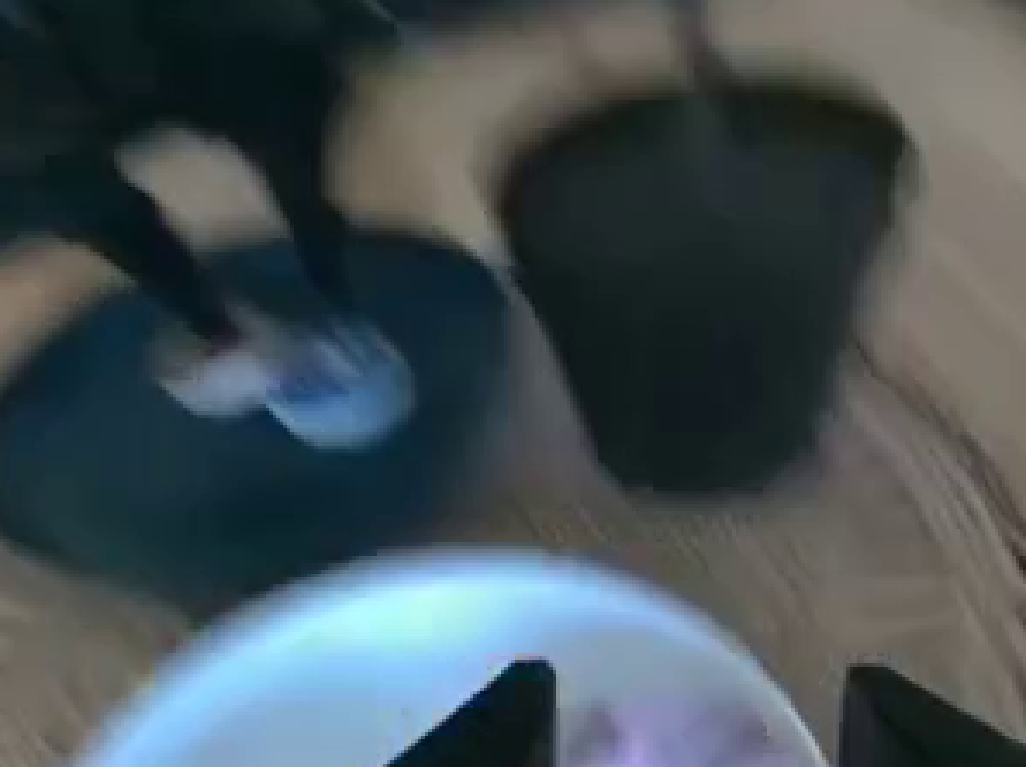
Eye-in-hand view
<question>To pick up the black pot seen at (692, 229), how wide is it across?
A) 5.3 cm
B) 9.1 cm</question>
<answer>B</answer>
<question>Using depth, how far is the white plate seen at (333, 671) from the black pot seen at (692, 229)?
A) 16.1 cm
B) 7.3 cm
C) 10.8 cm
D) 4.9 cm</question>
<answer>A</answer>
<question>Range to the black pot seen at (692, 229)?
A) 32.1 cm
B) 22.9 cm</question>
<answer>A</answer>
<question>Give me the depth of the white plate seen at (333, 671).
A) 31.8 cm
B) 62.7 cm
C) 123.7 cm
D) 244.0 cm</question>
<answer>A</answer>
